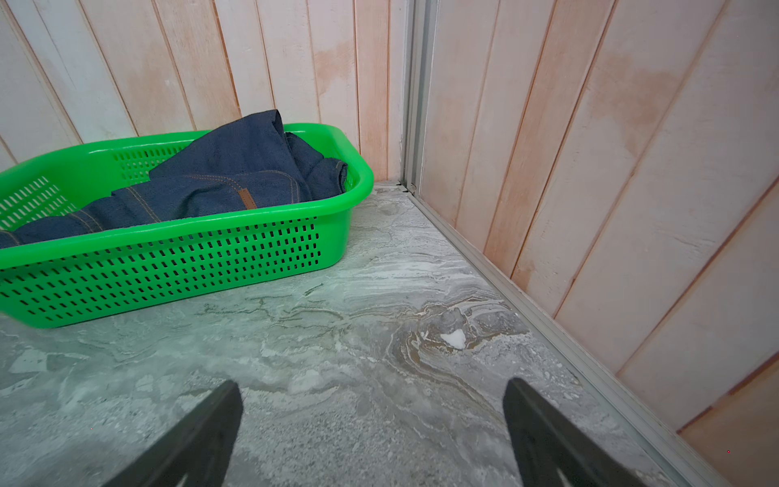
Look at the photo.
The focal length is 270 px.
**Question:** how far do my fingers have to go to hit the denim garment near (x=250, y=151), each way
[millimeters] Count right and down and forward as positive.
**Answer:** (-156, -21, +313)

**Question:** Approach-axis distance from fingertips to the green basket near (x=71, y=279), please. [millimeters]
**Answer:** 120

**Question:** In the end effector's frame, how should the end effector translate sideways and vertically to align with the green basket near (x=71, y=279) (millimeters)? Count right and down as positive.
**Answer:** (-235, +37)

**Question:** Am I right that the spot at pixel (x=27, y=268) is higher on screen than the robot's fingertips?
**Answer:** yes

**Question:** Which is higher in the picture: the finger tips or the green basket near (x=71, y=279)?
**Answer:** the green basket near (x=71, y=279)

